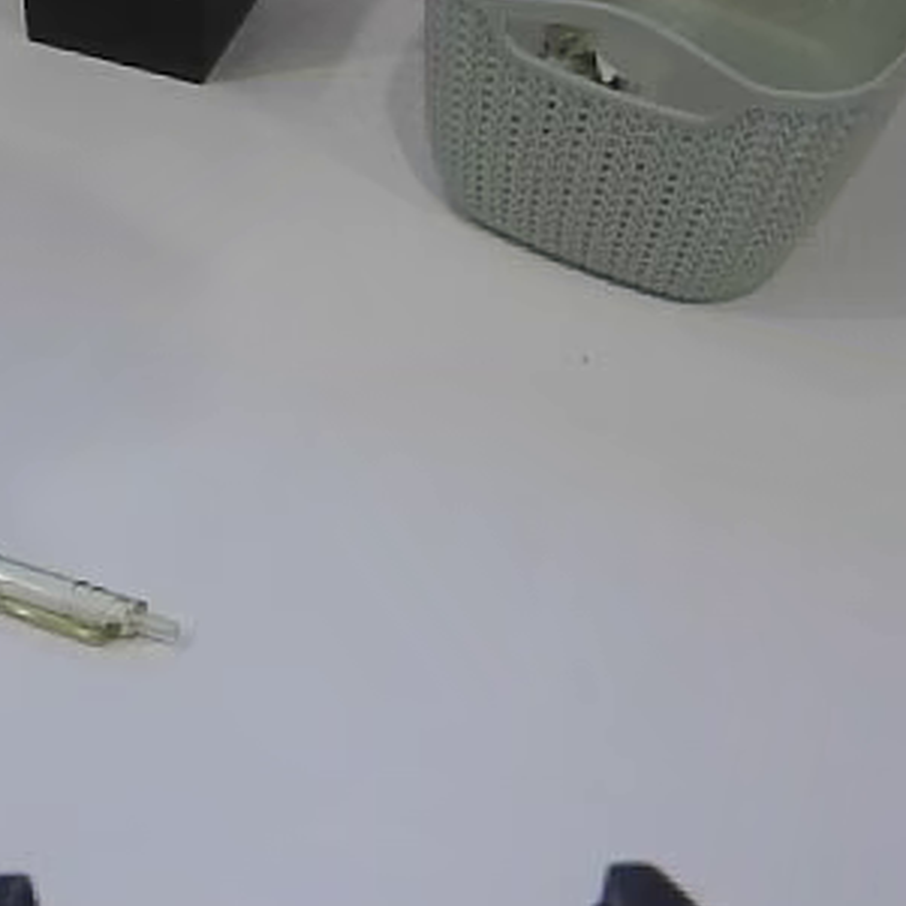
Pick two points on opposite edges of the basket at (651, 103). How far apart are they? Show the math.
Actual size ≈ 14.1 cm
Edge pixels: (431, 118), (883, 118)
Apparent size = 883 − 431 = 452 px
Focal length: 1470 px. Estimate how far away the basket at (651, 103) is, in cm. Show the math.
Depth = focal length × actual size / apparent size = 1470 × 14.1 / 452 = 45.9 cm
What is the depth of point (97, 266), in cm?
49.2
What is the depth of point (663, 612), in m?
0.42
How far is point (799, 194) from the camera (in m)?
0.46
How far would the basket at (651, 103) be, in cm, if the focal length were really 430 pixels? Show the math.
Depth = focal length × actual size / apparent size = 430 × 14.1 / 452 = 13.4 cm
